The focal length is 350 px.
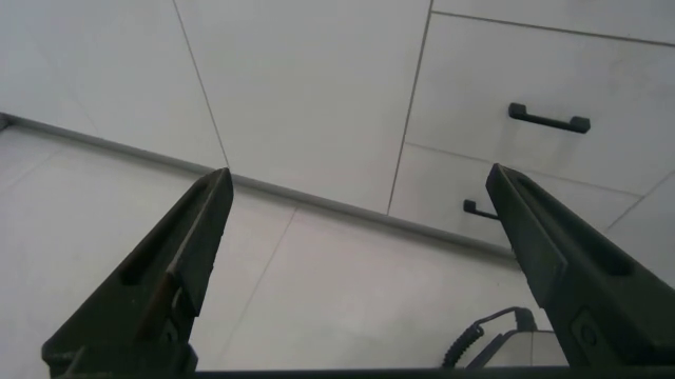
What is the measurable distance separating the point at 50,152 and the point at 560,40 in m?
1.257

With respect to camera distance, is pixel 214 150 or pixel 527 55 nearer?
pixel 527 55

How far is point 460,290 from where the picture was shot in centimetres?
77.6

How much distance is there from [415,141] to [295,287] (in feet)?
1.352

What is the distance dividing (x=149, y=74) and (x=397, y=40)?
49.4cm

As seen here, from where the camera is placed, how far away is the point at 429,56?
481mm

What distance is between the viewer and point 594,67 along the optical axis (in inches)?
16.86

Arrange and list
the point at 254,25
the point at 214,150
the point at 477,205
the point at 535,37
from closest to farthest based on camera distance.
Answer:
the point at 535,37 → the point at 254,25 → the point at 477,205 → the point at 214,150

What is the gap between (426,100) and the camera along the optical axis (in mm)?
534

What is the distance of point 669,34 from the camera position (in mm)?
382

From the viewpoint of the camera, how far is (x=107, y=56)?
674 millimetres

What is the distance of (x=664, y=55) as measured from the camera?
39.6 centimetres

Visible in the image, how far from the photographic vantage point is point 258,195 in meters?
0.919

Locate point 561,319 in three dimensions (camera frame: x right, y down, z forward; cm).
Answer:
(5.9, 3.2, 8.9)

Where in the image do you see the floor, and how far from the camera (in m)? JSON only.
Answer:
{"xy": [315, 284], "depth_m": 0.774}

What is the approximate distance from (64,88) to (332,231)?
711 mm

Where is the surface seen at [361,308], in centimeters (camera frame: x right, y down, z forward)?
(5.5, 24.4, 74.2)

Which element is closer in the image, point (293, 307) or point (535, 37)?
point (535, 37)
